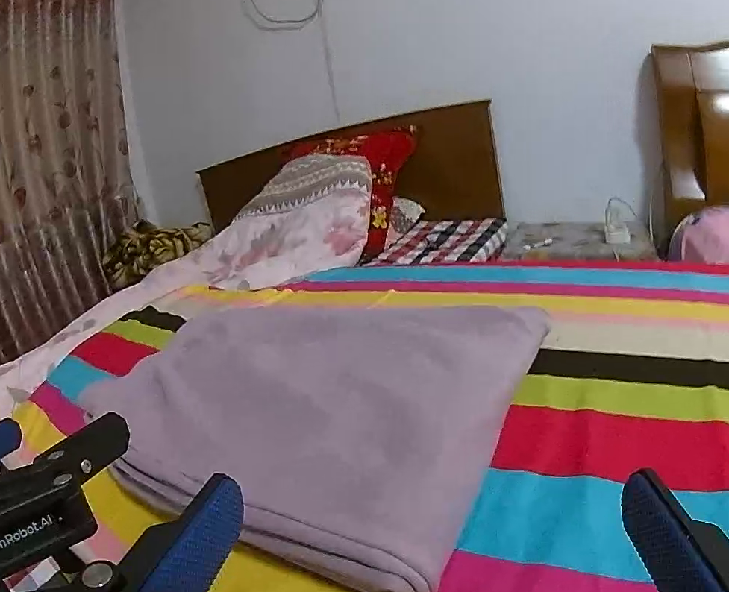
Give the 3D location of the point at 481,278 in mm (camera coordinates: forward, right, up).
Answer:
(584, 151, 24)

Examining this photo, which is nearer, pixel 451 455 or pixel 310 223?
pixel 451 455

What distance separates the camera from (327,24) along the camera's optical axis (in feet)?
5.670

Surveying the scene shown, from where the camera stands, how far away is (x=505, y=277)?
57.3 centimetres

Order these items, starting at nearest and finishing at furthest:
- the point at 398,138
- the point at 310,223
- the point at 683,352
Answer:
the point at 683,352, the point at 310,223, the point at 398,138

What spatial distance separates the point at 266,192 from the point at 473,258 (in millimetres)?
854

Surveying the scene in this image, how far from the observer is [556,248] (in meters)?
1.330

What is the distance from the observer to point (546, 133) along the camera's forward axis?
151.9 cm

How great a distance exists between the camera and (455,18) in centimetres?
150.4

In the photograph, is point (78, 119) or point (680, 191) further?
point (78, 119)

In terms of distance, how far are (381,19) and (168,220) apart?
1.635 metres

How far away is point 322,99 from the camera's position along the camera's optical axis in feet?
6.128

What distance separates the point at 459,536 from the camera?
0.663ft

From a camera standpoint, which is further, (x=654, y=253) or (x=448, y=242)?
(x=448, y=242)

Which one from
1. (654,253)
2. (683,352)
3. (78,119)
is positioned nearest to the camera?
(683,352)

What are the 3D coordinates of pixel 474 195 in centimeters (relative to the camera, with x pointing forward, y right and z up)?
(170.6, 41.3, 39.1)

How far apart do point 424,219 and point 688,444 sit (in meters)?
1.650

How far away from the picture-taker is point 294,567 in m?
0.206

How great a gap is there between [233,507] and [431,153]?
1.746 meters

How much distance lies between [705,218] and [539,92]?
0.754 m

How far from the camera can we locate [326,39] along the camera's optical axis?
175.7 centimetres

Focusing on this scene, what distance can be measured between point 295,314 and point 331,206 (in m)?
1.067

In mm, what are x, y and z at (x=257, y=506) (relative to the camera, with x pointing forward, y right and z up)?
(209, -56, -103)
